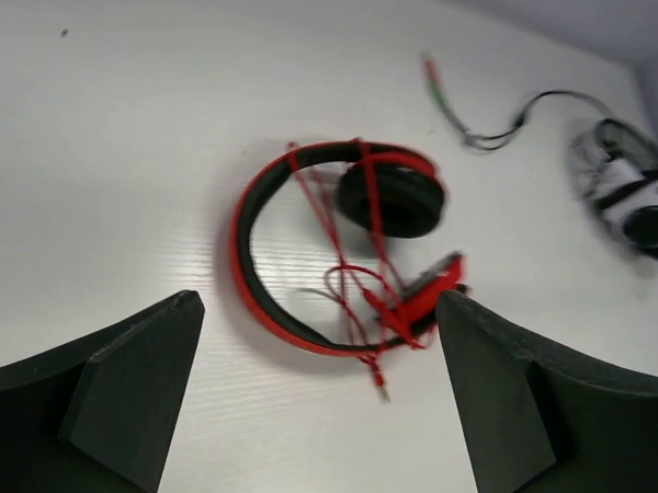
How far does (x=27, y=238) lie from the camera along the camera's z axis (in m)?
0.278

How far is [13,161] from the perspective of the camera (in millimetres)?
287

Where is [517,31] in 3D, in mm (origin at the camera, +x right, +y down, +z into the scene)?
(260, -298, 589)

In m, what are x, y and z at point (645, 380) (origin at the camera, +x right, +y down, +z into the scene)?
(0.056, 0.024, 0.074)

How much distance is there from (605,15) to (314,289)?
59.7 cm

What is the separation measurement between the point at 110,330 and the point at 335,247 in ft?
0.912

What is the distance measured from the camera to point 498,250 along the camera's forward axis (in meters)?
0.454

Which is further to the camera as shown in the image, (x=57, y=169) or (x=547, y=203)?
(x=547, y=203)

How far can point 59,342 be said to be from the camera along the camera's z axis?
0.269 m

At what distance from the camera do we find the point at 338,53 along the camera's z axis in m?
0.438

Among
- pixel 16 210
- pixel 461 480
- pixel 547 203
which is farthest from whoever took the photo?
pixel 547 203

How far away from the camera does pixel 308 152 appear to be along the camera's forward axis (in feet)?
1.102

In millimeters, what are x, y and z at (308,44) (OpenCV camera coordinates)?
(-20, -200, 424)

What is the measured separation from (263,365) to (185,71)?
24.8cm

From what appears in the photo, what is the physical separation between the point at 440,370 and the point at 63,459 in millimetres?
351

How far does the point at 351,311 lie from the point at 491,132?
0.964ft

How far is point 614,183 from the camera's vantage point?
0.505 m

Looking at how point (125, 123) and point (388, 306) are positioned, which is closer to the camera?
point (125, 123)

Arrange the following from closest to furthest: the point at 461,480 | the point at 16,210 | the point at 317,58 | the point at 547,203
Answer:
the point at 16,210, the point at 461,480, the point at 317,58, the point at 547,203

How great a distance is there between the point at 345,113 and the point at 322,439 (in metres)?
0.294

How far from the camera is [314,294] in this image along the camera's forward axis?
0.352m

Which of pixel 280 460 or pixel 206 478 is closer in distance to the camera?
pixel 206 478

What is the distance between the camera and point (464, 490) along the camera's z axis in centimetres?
35.8
